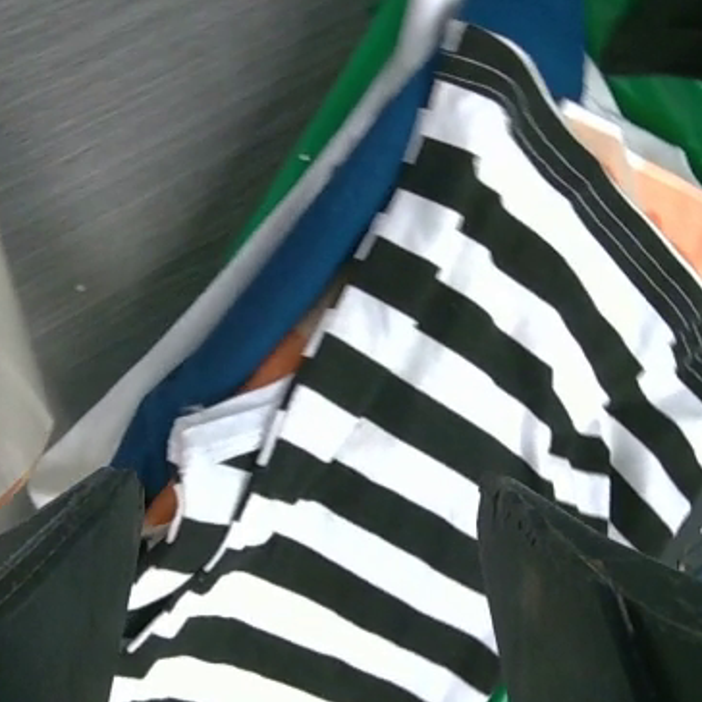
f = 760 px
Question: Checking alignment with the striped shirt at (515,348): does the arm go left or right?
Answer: Right, as far as I can tell.

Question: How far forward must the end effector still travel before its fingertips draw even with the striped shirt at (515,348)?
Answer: About 0.114 metres along the axis.

